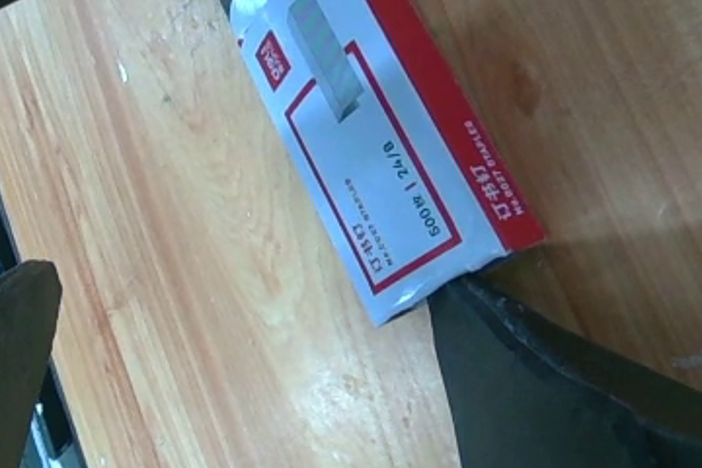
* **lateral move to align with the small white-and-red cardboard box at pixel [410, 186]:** right by 30 mm
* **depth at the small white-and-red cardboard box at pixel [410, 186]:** 137 mm
